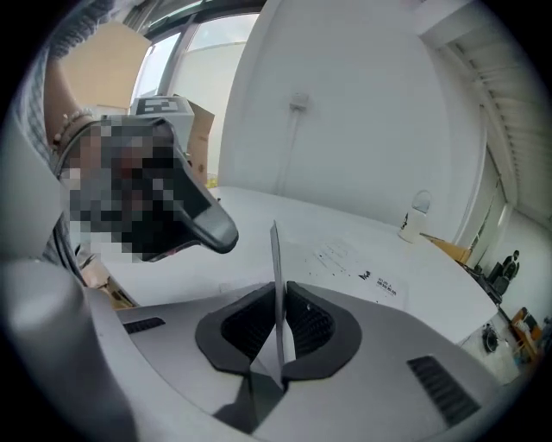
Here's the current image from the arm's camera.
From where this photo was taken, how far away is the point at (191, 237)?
The depth is 9.7 centimetres.
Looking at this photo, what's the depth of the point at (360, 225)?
Estimated at 46.9 centimetres.
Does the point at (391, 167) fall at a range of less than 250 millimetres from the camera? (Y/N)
N.
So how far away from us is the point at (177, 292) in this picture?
12.4 centimetres, roughly.
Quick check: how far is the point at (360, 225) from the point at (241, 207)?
Best guess: 45.5 centimetres.
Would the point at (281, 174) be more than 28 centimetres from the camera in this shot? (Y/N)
Y.
